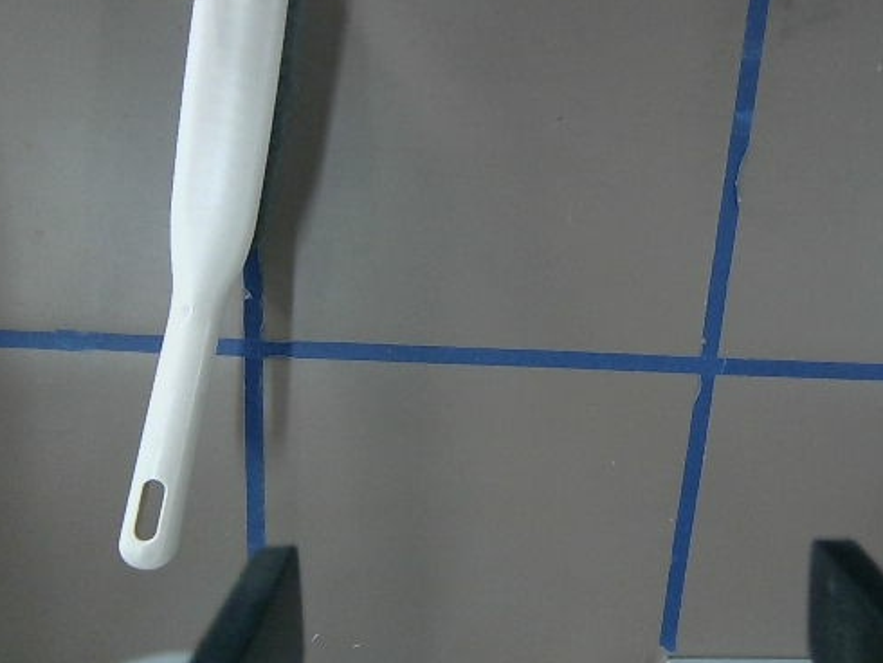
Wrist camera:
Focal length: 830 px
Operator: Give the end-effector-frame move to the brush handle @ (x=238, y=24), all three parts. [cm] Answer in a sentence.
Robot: The three-part move needed to put the fingertips on the brush handle @ (x=238, y=24) is 11.8 cm left, 13.9 cm up and 20.5 cm forward.
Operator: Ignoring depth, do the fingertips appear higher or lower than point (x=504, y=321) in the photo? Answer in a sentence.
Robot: In the photo, the fingertips appear lower than point (x=504, y=321).
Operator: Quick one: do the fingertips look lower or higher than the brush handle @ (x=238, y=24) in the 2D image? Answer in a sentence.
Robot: The fingertips are lower in the 2D image.
